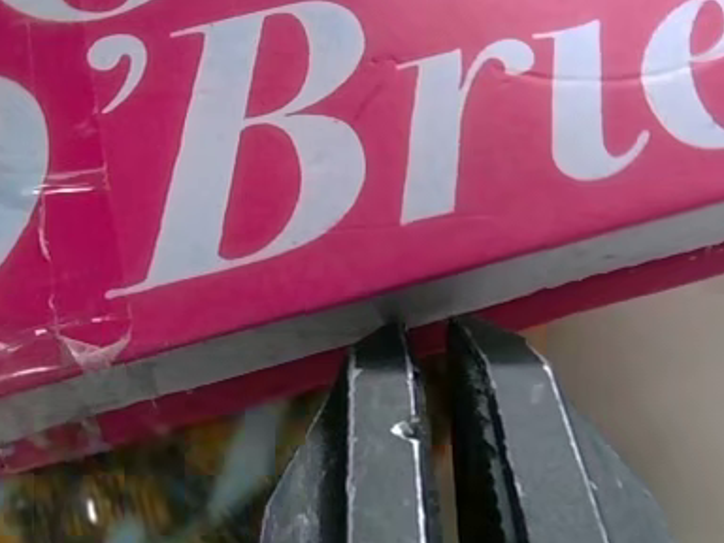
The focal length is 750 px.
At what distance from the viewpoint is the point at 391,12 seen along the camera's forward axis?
0.10 m

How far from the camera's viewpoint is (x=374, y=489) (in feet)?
0.21

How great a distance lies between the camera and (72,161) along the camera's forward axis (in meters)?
0.10

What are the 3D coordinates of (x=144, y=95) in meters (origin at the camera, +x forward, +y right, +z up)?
(0.099, -0.029, 0.024)

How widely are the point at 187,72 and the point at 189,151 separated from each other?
1.3 cm

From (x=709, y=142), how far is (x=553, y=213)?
0.076ft

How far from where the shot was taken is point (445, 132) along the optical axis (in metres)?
0.09

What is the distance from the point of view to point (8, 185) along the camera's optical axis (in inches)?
3.73

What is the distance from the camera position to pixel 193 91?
0.10 meters

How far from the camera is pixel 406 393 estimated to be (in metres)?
0.08

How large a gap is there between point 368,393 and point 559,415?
20 millimetres

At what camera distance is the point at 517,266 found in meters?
0.09

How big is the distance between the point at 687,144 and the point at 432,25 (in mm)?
37

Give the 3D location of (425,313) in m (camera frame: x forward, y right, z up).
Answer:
(0.099, 0.008, -0.006)

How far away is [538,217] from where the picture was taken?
89 mm

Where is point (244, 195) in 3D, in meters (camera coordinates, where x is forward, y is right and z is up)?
(0.092, -0.015, 0.009)

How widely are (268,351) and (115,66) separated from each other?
0.04 m
